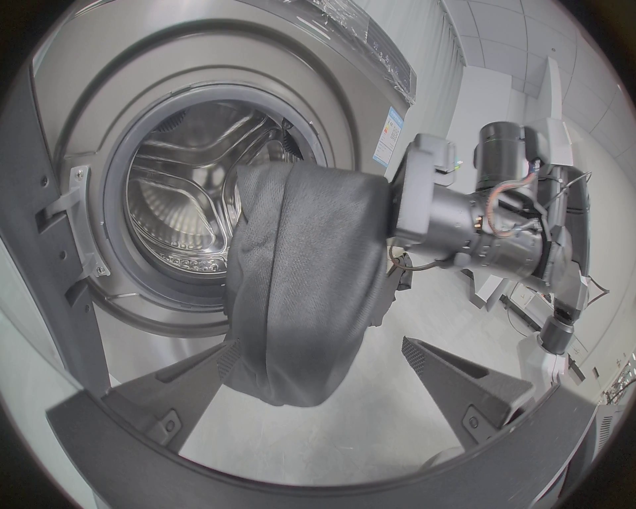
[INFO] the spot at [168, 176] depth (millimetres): 317
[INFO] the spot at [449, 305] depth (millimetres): 1140
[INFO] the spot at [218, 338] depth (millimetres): 302
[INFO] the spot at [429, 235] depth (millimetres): 105
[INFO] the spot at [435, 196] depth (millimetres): 100
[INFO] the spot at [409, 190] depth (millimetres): 80
